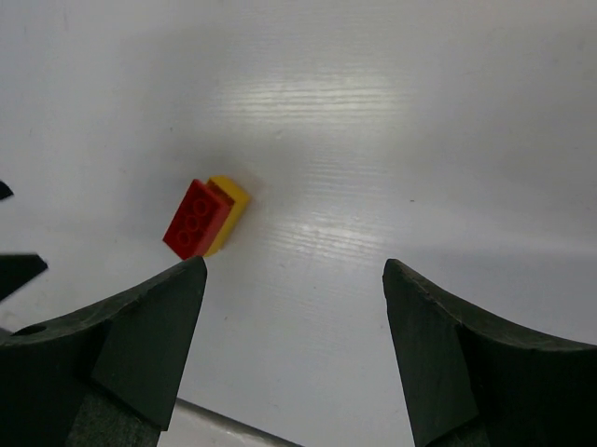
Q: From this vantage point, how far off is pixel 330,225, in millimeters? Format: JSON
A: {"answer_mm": 278}
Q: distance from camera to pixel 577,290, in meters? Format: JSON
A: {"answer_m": 0.221}
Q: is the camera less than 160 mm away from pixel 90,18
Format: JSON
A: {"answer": false}
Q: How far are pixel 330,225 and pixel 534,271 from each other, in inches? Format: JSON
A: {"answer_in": 5.4}
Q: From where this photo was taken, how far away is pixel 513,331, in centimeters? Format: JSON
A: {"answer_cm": 7.7}
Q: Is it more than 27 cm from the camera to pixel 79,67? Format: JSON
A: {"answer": true}
